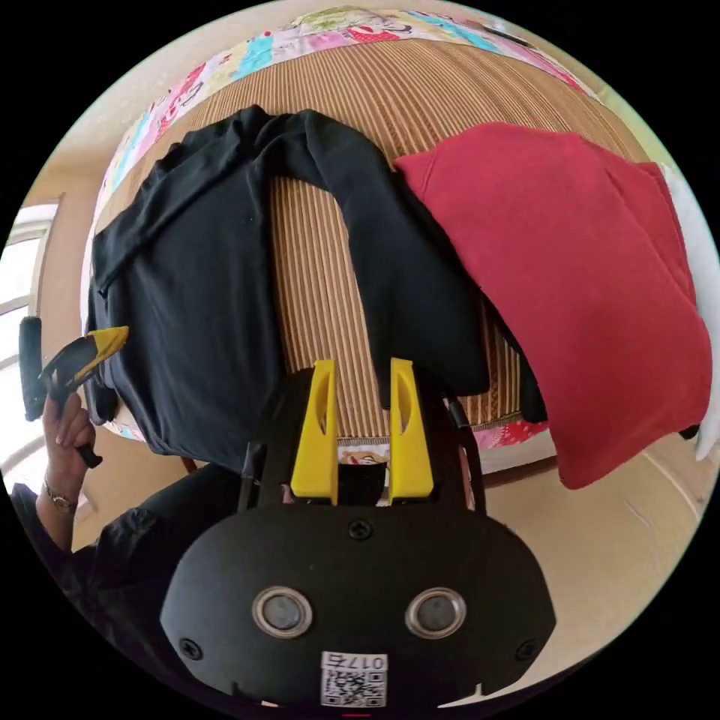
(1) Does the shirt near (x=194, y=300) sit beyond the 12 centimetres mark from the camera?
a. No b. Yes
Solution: b
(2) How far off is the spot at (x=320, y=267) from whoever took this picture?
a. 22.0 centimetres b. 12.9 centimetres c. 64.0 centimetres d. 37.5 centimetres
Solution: a
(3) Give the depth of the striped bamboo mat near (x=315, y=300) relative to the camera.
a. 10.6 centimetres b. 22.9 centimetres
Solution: b
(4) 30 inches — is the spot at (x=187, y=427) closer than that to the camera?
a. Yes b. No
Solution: a
